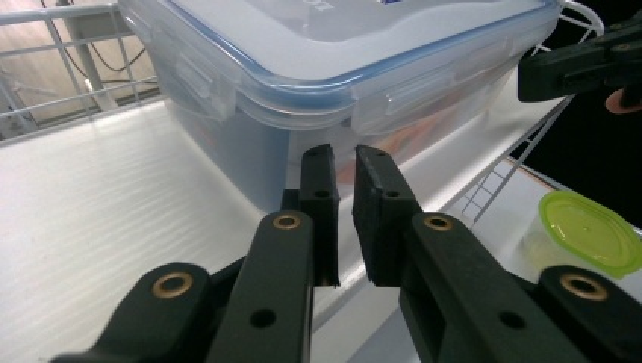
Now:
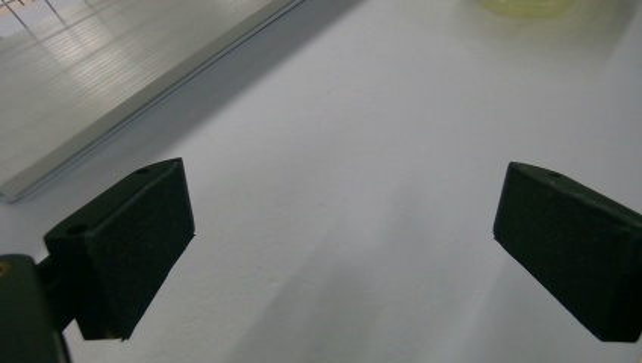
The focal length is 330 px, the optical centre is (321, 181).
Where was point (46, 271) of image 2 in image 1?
on the gripper
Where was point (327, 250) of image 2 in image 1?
out of view
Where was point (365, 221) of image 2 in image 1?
out of view
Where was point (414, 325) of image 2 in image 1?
out of view
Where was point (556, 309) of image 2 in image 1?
out of view
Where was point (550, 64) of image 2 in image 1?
out of view
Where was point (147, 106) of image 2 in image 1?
out of view
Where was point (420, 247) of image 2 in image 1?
out of view
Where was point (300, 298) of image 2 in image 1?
out of view
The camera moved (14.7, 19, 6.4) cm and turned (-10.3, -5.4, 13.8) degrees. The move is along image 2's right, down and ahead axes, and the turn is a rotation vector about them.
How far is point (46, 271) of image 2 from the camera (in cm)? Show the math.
In image 1: it moves with the camera, so can't triangulate
Estimated depth ≈ 6.0 cm
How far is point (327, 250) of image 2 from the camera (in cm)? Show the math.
In image 1: out of view, so can't triangulate
Estimated depth ≈ 15.0 cm
